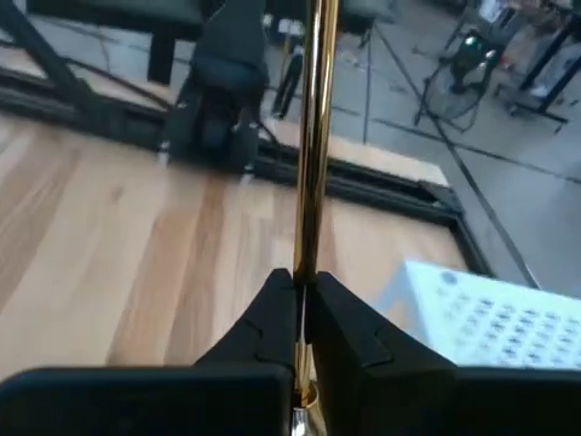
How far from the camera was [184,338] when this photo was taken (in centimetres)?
32.8

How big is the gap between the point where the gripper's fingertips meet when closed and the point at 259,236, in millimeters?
342

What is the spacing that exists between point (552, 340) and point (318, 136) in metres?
0.23

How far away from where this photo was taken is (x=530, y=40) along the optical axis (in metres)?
4.07

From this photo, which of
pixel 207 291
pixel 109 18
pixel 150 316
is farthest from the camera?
pixel 109 18

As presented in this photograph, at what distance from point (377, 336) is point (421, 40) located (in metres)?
5.03

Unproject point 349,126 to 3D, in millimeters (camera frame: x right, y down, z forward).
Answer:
(388, -613, 2676)

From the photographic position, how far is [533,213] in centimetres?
259.3

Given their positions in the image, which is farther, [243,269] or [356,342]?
[243,269]

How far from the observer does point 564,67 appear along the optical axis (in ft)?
13.17

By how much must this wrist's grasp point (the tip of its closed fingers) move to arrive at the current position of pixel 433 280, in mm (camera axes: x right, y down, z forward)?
(82, 19, 134)

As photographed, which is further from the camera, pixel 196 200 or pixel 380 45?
pixel 380 45

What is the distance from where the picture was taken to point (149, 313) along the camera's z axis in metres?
0.33

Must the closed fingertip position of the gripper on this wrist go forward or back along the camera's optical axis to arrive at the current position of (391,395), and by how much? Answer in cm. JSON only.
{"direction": "back", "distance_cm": 6.1}

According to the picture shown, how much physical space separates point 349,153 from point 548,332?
432 mm

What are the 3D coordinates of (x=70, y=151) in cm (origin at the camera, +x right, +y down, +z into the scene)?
(-26.0, -7.8, 44.9)

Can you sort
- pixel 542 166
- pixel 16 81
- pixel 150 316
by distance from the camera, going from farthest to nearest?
pixel 542 166 → pixel 16 81 → pixel 150 316

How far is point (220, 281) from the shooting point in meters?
0.39

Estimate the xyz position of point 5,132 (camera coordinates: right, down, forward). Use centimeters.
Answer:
(-33.1, -9.9, 43.5)

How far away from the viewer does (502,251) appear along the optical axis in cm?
215.7

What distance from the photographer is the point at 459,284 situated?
24.8cm

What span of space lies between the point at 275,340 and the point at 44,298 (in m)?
0.32

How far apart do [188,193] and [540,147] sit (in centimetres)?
393.9

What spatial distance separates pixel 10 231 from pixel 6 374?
14.0 centimetres

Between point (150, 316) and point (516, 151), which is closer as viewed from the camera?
point (150, 316)

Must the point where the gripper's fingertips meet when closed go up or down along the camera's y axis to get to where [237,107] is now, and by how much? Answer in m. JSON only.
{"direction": "up", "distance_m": 0.152}

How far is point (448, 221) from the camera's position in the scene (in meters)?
0.58
